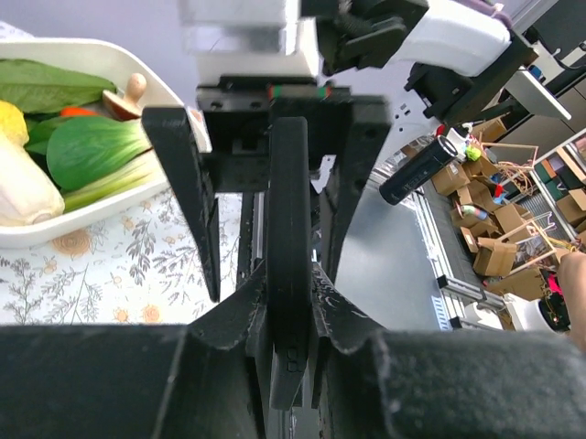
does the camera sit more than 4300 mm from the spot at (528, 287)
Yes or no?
No.
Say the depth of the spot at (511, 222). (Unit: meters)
I'd estimate 3.222 m.
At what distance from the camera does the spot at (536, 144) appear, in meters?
Around 3.980 m.
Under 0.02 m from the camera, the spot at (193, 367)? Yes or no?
No.
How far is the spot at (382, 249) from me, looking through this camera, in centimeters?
The spot at (382, 249) sits about 83.7 cm away.
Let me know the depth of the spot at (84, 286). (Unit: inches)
It's 17.2 in away.
